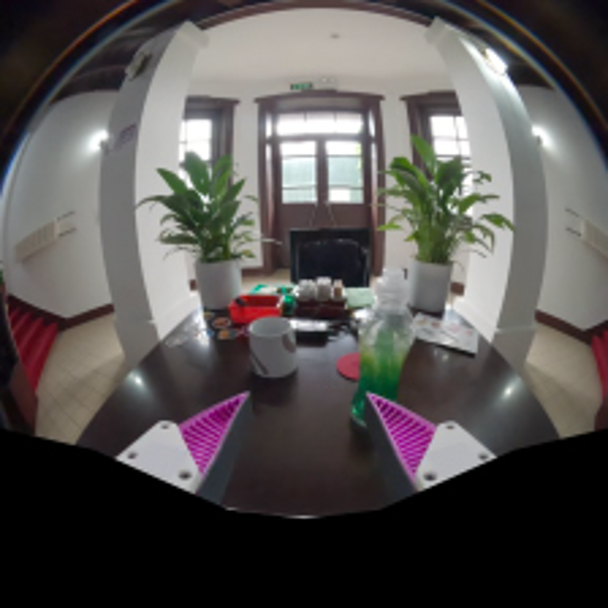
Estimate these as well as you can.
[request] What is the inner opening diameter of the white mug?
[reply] 7.8 cm
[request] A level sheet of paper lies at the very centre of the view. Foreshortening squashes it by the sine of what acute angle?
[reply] 23°
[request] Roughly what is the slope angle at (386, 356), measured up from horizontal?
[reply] 87°
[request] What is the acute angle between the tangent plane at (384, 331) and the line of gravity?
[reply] 22°
